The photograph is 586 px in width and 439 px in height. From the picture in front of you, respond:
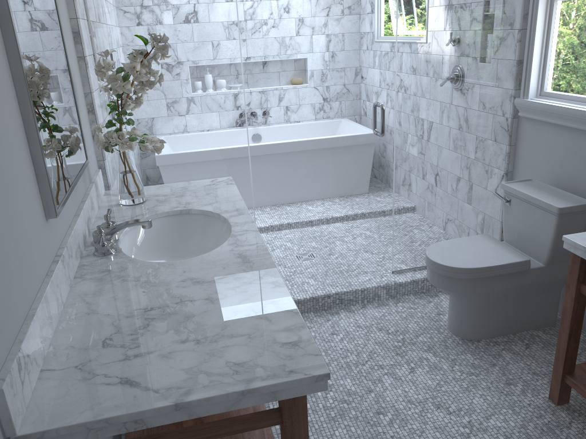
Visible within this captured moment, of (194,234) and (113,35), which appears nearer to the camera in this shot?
(194,234)

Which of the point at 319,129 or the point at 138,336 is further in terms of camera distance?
the point at 319,129

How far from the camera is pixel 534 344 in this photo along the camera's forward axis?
2.57 meters

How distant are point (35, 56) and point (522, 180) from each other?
2398mm

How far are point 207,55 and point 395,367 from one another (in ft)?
16.9

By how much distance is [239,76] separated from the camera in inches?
258

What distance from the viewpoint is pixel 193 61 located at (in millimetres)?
6469

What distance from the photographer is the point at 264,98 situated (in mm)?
6443

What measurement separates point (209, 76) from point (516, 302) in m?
4.99

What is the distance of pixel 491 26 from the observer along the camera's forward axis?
5.64 m

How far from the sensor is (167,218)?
7.01 ft

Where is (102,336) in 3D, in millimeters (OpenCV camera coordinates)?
(-474, 291, 1261)

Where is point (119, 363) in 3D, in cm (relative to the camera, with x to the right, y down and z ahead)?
(-39, 33, 115)

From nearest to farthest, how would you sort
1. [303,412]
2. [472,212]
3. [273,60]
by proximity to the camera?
[303,412] → [472,212] → [273,60]

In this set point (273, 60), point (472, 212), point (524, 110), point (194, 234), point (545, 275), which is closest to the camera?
point (194, 234)

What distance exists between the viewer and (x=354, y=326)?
2.82m

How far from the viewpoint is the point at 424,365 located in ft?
8.09

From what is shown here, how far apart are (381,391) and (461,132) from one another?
154 inches

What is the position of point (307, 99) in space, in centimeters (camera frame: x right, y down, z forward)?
(18, -154, 652)

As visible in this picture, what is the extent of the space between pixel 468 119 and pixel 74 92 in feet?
14.8

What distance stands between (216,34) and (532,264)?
523 centimetres

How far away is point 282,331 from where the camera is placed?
1241 mm

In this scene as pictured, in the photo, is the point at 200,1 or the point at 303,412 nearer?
the point at 303,412
